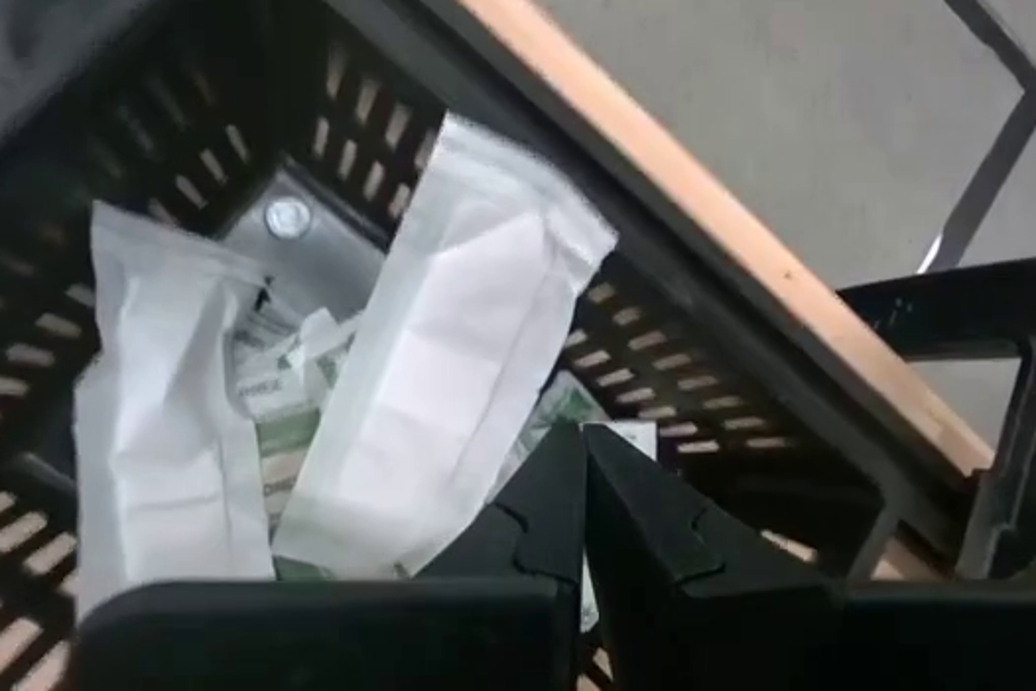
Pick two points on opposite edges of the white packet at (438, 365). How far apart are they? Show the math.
Real span ≈ 3.6 cm
Edges: (359, 332), (531, 405)
Span in pixels = sqrt((531 - 359)^2 + (405 - 332)^2) = 187 px
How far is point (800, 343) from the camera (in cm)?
16.1
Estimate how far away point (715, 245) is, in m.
0.156
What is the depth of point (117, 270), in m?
0.107
